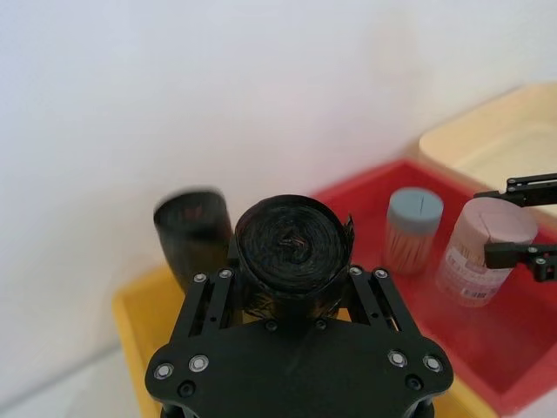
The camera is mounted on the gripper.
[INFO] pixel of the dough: No dough in this image.
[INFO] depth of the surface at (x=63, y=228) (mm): 244
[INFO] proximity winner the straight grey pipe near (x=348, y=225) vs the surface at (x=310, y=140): No straight grey pipe in this image.
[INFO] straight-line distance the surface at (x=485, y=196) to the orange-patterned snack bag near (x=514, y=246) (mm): Not visible.
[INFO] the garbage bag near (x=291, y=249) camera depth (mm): 133
